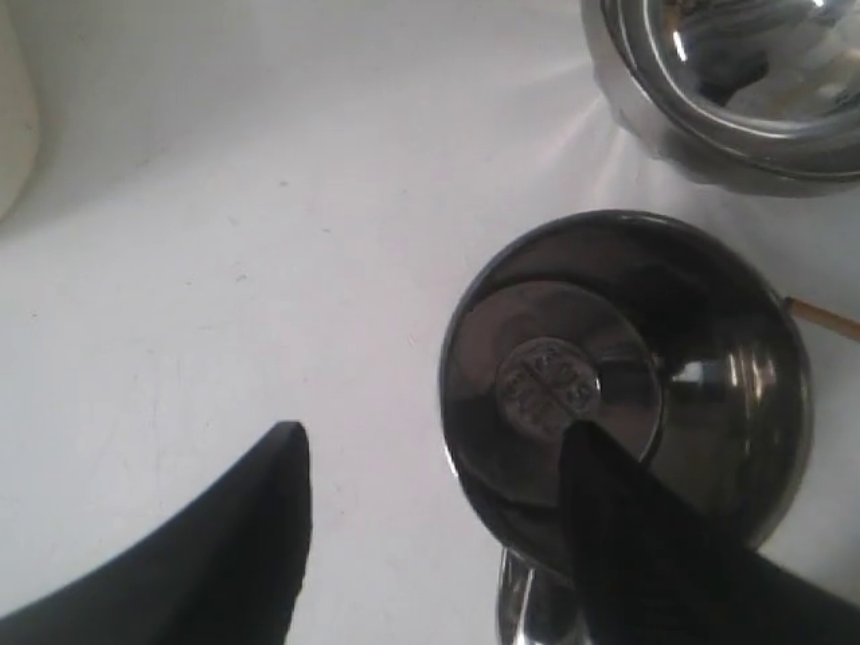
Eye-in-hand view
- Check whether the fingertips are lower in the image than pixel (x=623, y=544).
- no
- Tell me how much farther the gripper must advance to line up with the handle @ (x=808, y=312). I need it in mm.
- 114 millimetres
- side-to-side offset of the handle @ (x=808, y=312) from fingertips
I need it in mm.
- 130 millimetres right
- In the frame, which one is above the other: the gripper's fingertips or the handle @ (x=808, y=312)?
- the handle @ (x=808, y=312)
